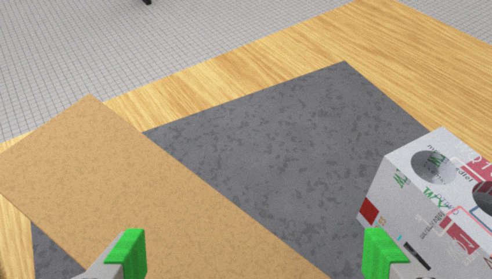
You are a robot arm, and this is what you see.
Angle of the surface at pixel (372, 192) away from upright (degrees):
0°
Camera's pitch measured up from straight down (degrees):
42°
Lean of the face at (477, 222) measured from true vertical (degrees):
90°
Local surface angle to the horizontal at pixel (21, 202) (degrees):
16°
